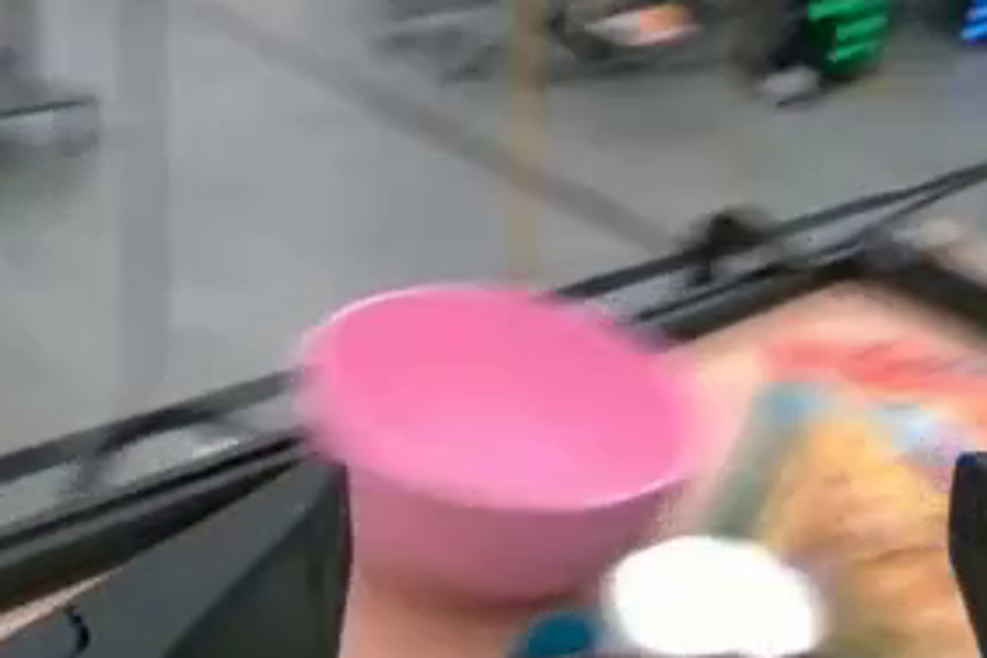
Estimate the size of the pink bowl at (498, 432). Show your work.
Real size ≈ 13.9 cm
Opposite edges: (316, 444), (694, 444)
Size in pixels = 694 - 316 = 378 px
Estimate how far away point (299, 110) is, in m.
3.687
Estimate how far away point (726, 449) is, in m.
0.546
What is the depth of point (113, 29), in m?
4.079
